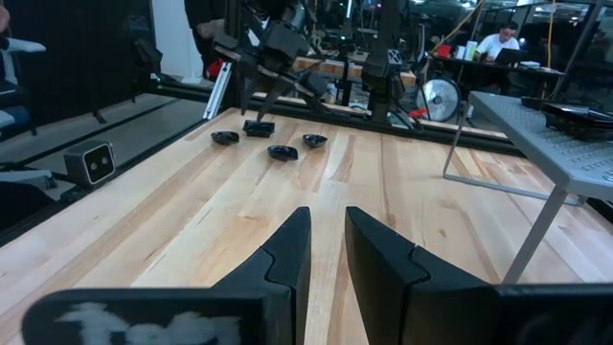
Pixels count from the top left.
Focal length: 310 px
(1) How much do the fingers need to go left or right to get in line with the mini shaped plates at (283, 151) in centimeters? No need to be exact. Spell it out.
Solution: Five centimetres left
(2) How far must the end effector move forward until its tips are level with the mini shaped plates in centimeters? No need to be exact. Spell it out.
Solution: Forty-three centimetres
